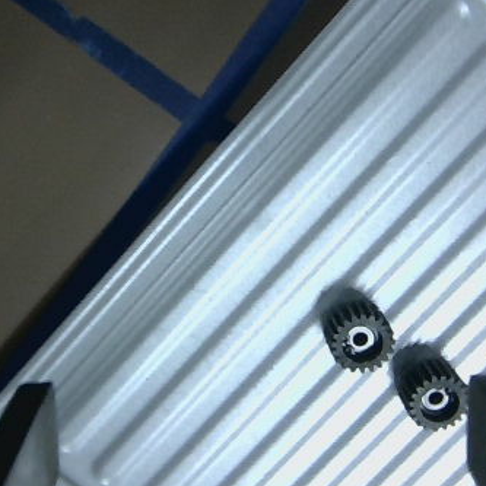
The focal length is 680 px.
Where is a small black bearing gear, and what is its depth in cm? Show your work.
Location: (358, 333)
Endpoints: (342, 302), (374, 366)
Span in pixels = √((374 - 342)² + (366 - 302)²) = 72 px
Actual span ≈ 2.3 cm
Depth = focal length × actual span / span in pixels = 680 × 2.3 / 72 = 21.7 cm
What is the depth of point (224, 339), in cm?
23.9
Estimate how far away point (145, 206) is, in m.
0.233
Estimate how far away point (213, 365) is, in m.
0.240
